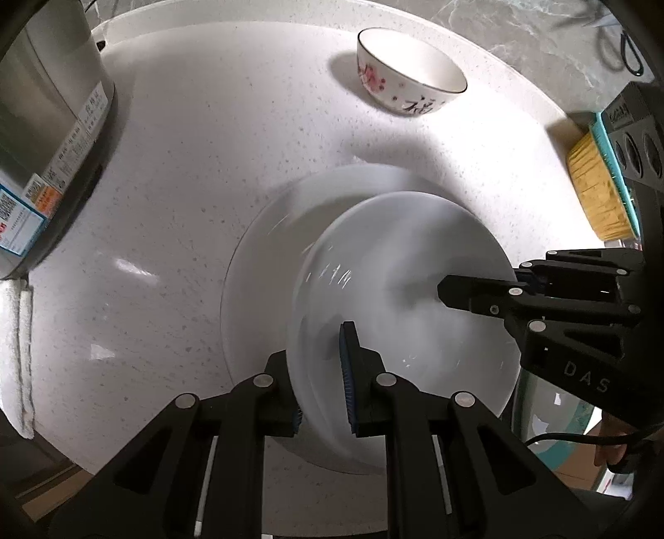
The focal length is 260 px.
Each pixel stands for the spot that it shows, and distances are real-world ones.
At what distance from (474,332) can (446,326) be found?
2.1 centimetres

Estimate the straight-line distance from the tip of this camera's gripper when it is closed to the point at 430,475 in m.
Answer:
0.09

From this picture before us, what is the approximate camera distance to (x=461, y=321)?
0.15 meters

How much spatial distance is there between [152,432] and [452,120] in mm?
366

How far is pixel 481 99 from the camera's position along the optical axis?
0.29 meters

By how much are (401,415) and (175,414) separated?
64 mm

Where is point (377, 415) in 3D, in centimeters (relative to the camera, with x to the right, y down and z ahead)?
(1.6, 4.4, 6.6)

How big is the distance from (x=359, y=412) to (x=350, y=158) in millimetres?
191

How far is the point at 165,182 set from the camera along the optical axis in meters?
0.17

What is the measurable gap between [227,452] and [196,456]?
14mm

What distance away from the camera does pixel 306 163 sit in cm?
19.4

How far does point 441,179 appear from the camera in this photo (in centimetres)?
22.0

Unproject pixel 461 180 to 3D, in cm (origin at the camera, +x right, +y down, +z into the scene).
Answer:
(13.9, -8.8, 22.6)

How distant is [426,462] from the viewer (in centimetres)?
4.5

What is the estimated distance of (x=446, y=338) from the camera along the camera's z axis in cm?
15.5

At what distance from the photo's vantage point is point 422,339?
0.15m

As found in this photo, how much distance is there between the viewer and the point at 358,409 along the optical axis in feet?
0.23

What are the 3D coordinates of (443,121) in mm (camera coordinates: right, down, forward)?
(139, -171, 245)

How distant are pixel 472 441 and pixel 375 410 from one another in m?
0.03
